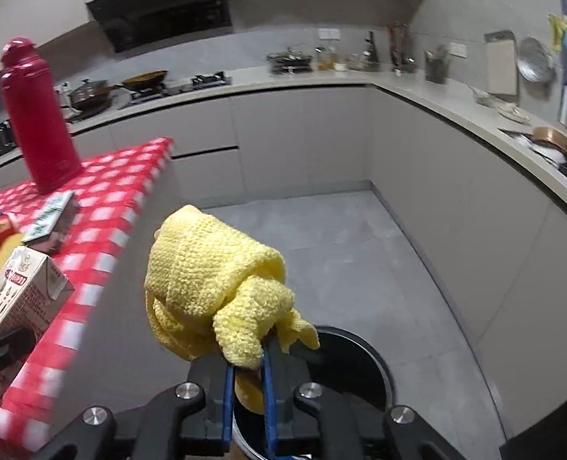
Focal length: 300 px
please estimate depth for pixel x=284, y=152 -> In this image, the depth of pixel x=284, y=152 is roughly 188 cm.
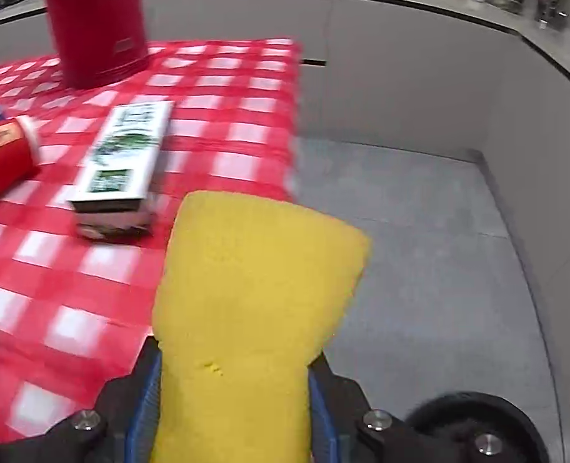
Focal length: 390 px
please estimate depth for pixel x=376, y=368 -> In this image, the depth of pixel x=376, y=368 is roughly 110 cm.
